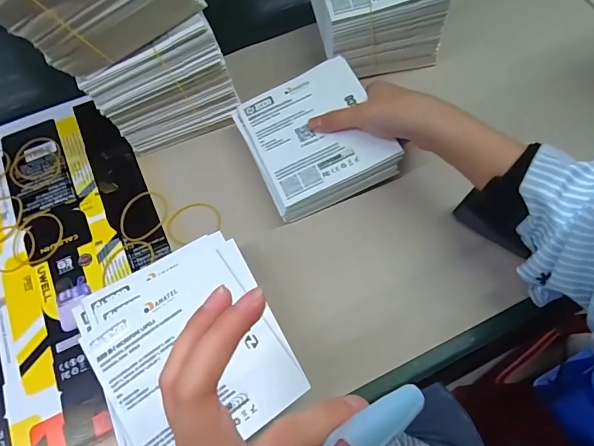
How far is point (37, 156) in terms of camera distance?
41.3 centimetres

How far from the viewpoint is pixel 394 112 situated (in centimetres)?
33.9

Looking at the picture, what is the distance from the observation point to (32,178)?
40.2 cm

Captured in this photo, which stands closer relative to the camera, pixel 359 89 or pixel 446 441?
pixel 359 89

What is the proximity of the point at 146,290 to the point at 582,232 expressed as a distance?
0.952 ft

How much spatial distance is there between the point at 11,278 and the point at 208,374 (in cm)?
31.1

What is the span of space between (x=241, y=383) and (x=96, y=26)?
0.874ft

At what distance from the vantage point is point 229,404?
10.53 inches

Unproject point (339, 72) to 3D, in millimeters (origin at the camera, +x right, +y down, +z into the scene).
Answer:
(41, -144, 392)

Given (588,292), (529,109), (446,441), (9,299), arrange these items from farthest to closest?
(529,109)
(446,441)
(9,299)
(588,292)

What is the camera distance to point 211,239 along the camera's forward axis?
31.9 centimetres

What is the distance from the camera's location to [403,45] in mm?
414

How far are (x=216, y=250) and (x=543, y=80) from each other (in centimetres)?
50.1

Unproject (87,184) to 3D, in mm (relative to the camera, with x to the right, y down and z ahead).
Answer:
(-204, -37, 398)

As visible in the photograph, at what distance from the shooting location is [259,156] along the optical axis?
0.374 meters

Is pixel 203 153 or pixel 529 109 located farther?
pixel 529 109

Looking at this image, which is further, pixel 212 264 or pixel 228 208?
pixel 228 208

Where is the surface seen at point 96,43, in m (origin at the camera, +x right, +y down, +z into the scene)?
(-0.148, -0.132, 0.302)

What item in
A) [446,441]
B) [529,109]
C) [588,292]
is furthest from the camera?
[529,109]

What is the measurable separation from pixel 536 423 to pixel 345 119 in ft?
2.392

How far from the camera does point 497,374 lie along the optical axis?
87.3 centimetres

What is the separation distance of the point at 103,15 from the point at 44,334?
255 mm

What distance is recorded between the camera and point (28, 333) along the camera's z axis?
1.127ft
